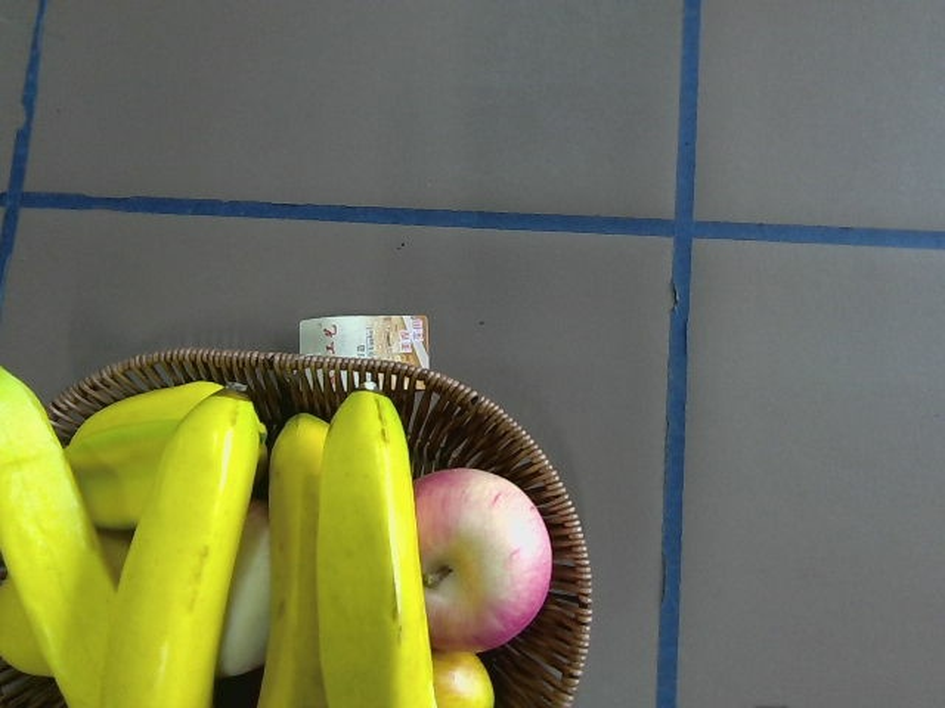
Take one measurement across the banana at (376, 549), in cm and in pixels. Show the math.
Physical size ≈ 4.0 cm
Endpoints: (317, 554), (417, 546)
Apparent size = √((417 − 317)² + (554 − 546)²) = 100 px
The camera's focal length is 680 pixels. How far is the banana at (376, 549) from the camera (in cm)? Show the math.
Distance = focal length × physical size ÷ apparent size = 680 × 4.0 ÷ 100 = 27.2 cm
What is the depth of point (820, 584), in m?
0.359
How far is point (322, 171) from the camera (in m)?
0.405
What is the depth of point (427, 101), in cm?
40.5
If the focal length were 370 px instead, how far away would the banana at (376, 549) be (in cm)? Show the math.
Distance = focal length × physical size ÷ apparent size = 370 × 4.0 ÷ 100 = 14.8 cm
